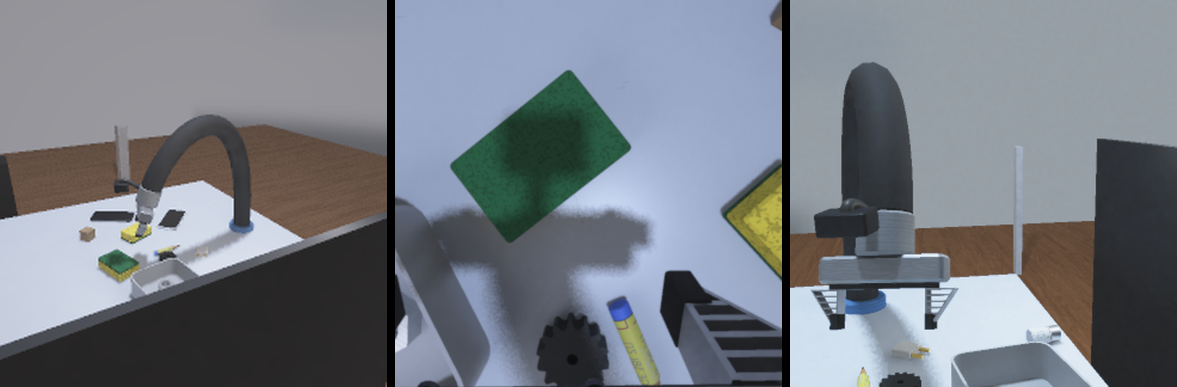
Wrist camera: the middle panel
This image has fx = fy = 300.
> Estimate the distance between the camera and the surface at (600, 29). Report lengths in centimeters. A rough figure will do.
24 cm
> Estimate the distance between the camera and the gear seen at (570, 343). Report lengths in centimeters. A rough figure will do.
22 cm
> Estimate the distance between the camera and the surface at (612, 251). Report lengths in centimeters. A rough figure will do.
24 cm
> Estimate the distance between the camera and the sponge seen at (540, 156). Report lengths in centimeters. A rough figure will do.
20 cm
